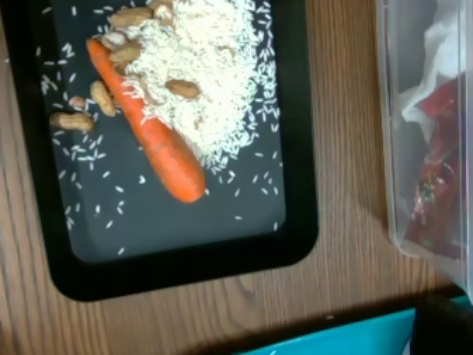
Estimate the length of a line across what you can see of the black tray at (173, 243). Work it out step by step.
Actual span: about 20.5 cm
Edges: (18, 100), (308, 81)
Span in the image = sqrt((308 - 18)^2 + (100 - 81)^2) = 291 px
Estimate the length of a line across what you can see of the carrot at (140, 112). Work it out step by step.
Actual span: about 12.8 cm
Edges: (92, 39), (198, 198)
Span in the image = sqrt((198 - 92)^2 + (198 - 39)^2) = 191 px
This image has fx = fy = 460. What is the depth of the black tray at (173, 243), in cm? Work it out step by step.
Depth = focal length * actual span / span in the image = 460 * 20.5 / 291 = 32.4 cm
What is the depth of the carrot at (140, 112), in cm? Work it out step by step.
Depth = focal length * actual span / span in the image = 460 * 12.8 / 191 = 30.8 cm
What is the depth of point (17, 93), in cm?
30.1
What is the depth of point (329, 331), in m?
0.38
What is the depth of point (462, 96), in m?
0.26
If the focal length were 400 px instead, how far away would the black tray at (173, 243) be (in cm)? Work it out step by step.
Depth = focal length * actual span / span in the image = 400 * 20.5 / 291 = 28.2 cm
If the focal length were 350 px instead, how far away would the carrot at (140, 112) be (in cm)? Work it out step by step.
Depth = focal length * actual span / span in the image = 350 * 12.8 / 191 = 23.5 cm
